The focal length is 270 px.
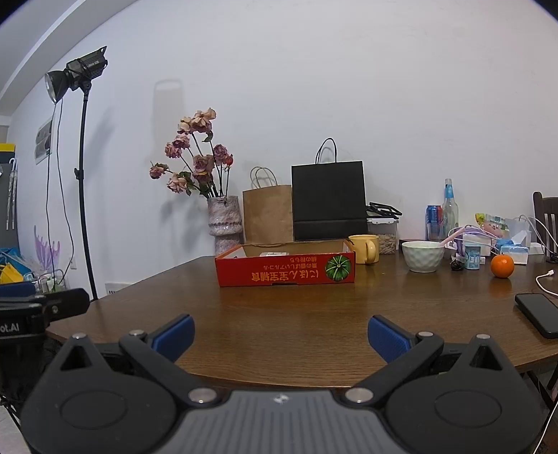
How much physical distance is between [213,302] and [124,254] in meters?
1.06

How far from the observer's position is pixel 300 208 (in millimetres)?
932

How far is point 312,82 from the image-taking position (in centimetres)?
98.4

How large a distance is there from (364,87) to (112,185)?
4.451 feet

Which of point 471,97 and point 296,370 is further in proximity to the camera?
point 471,97

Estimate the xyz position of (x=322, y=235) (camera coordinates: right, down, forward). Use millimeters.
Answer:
(151, 28, 914)

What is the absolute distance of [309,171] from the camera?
91.9 centimetres

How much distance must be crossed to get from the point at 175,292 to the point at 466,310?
0.63m

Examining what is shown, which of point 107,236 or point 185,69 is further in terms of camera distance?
point 107,236

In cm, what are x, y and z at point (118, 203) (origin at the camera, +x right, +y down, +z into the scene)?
(-88.3, -15.1, 128.2)

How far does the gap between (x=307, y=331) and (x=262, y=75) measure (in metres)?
1.06

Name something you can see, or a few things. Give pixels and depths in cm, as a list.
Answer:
- pale bowl (423, 256): 58.5 cm
- orange fruit (502, 266): 45.8 cm
- yellow mug (364, 249): 75.0 cm
- red box (285, 273): 60.0 cm
- brown table (317, 318): 41.0 cm

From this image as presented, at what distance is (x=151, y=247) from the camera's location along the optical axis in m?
1.24

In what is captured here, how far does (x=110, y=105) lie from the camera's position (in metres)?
1.26

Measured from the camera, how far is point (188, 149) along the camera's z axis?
1132 mm

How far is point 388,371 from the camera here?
0.06m

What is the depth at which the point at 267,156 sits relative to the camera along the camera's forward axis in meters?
1.06

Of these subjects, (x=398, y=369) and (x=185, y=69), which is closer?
(x=398, y=369)
